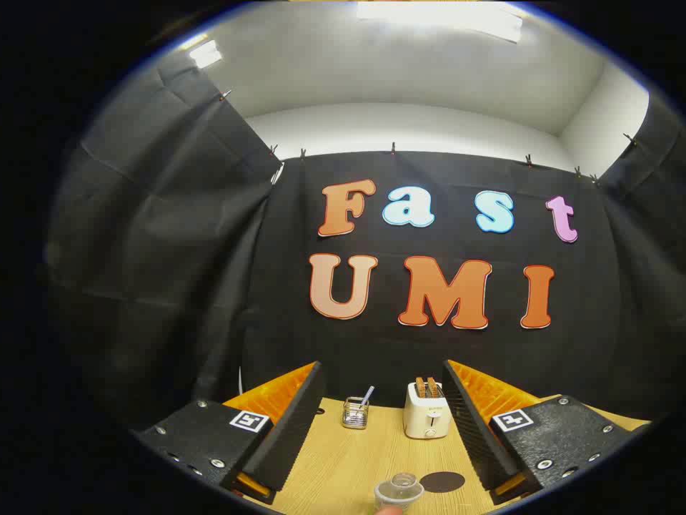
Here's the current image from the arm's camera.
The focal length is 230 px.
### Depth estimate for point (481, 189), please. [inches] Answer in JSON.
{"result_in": 38.0}

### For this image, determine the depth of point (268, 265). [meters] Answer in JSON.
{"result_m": 1.048}

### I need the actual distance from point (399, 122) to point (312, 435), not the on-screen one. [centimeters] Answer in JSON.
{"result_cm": 276.9}

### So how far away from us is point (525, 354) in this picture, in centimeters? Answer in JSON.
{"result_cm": 64.0}

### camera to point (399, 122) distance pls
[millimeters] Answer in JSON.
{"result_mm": 2012}

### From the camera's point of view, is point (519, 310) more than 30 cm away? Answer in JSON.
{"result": true}

